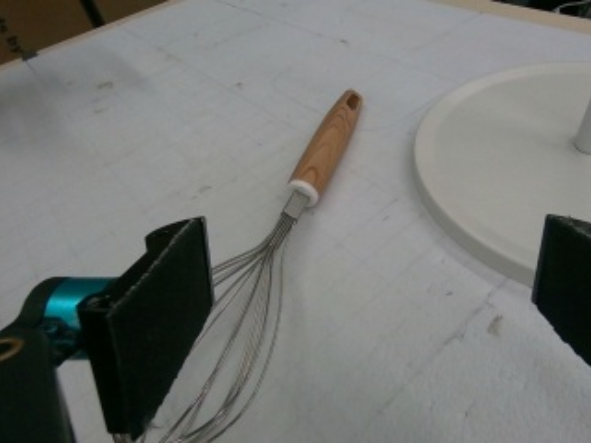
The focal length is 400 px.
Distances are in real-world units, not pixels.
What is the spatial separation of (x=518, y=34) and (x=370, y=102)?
16.4 cm

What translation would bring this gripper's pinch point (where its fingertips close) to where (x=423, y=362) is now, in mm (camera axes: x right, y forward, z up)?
(36, 55, -54)

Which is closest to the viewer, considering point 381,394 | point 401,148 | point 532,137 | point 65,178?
point 381,394

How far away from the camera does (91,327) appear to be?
2.62 inches

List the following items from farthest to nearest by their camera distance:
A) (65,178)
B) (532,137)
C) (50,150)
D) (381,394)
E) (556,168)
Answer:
1. (50,150)
2. (65,178)
3. (532,137)
4. (556,168)
5. (381,394)

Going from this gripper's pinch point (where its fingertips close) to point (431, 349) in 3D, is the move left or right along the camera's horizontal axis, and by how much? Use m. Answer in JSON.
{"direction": "right", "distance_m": 0.040}

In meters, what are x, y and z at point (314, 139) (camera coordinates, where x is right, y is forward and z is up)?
(0.013, 0.265, 0.054)

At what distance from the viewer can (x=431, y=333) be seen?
0.573 ft

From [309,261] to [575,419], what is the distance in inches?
5.31

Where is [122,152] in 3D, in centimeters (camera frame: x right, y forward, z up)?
(-14.0, 34.1, 5.7)

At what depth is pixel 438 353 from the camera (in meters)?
0.17

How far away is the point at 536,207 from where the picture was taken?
19.1cm

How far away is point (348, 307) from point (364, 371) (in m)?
0.03

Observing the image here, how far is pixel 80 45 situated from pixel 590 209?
1.985 feet

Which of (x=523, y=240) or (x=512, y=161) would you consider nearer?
(x=523, y=240)

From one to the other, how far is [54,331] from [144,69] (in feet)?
1.44

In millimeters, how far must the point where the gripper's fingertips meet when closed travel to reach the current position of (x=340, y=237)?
115

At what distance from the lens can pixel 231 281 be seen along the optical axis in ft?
0.72

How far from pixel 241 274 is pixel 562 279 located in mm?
165

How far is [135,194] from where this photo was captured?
0.29m

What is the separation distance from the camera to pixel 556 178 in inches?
7.92

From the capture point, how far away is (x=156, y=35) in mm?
519

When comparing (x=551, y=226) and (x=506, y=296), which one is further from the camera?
(x=506, y=296)

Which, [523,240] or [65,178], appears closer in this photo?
[523,240]

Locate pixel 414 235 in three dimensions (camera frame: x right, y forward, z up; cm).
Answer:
(6.5, 21.4, -0.8)

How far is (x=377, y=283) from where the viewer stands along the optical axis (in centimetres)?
19.9

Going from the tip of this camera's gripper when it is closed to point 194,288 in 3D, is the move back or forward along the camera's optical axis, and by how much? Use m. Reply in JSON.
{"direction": "back", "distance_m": 0.019}
